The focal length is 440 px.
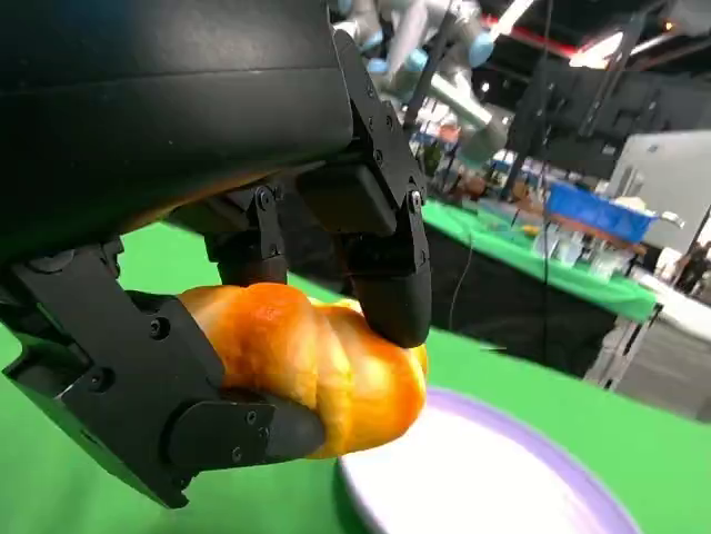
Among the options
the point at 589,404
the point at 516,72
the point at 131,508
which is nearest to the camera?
the point at 131,508

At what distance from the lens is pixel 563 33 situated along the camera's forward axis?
17.202 feet

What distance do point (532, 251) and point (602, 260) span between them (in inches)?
6.95

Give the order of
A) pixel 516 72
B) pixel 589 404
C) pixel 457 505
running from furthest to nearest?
1. pixel 516 72
2. pixel 589 404
3. pixel 457 505

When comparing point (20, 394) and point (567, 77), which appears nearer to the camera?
point (20, 394)

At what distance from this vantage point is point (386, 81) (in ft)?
5.034

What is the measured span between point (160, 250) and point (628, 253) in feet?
3.358

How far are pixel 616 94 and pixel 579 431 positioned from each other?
2220 mm

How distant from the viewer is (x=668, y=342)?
1117 millimetres

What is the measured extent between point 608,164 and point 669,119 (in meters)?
0.302

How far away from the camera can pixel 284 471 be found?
9.91 inches

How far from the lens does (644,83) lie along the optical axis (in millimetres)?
2034

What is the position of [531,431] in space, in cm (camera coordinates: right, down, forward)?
(13.3, 12.7, 33.9)

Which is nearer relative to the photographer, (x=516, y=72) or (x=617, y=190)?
(x=617, y=190)

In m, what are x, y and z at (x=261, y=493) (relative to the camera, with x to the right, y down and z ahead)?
(-0.053, 0.120, 0.231)

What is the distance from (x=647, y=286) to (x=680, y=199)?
0.265 metres

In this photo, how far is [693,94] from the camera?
6.283 ft

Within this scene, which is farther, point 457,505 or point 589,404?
point 589,404

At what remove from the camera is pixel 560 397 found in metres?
0.483

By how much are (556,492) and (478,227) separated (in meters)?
0.807

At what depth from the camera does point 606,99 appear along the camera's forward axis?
2135 millimetres

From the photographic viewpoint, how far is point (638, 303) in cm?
96.0

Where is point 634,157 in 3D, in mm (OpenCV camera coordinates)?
(965, -394, 1529)
